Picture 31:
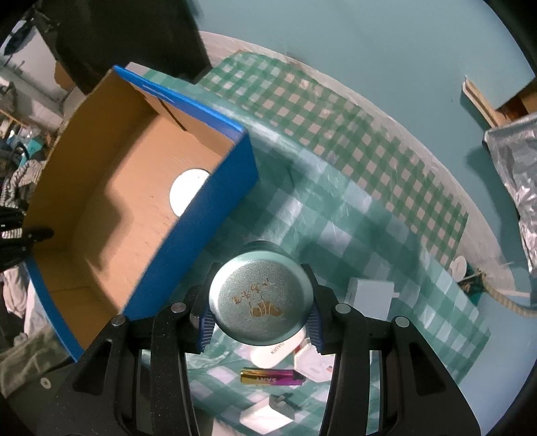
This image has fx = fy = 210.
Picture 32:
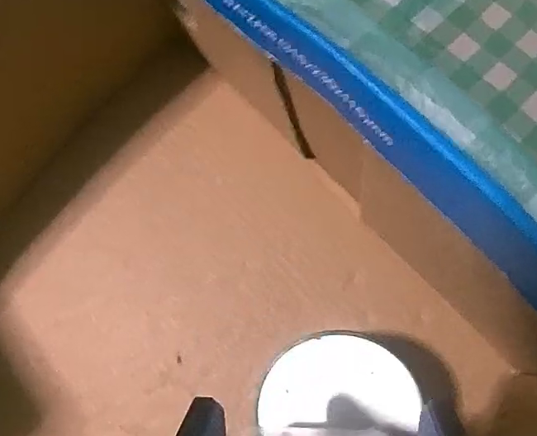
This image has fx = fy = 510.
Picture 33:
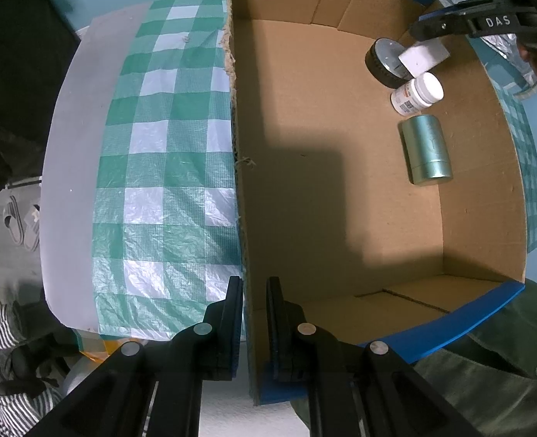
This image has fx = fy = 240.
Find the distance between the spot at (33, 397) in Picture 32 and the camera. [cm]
~21.3 centimetres
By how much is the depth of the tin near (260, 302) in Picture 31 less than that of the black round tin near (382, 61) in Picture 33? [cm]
10.2 centimetres
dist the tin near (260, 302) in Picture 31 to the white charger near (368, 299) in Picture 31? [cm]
~16.6 centimetres
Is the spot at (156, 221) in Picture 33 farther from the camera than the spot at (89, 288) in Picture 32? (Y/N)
N
